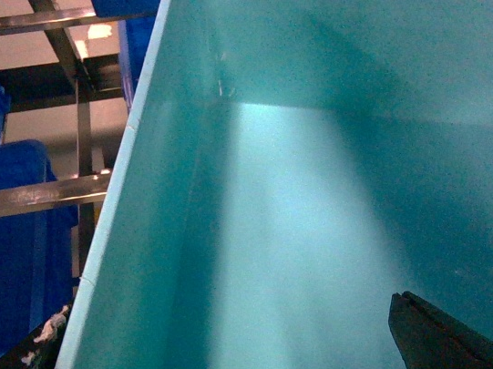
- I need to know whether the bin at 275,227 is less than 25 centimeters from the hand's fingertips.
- Yes
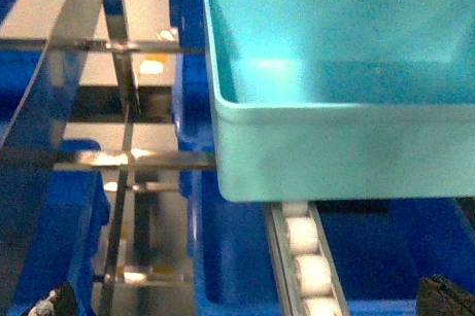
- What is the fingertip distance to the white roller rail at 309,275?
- It's 20.5 centimeters.
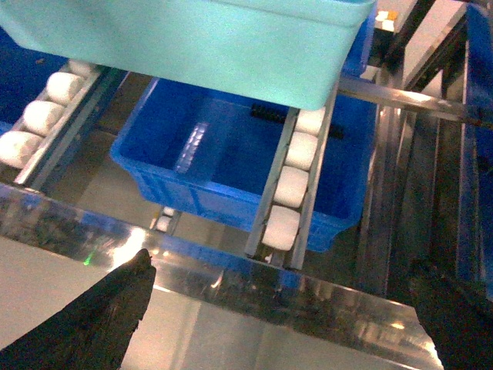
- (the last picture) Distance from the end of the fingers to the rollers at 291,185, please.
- About 14.5 centimeters straight-line.
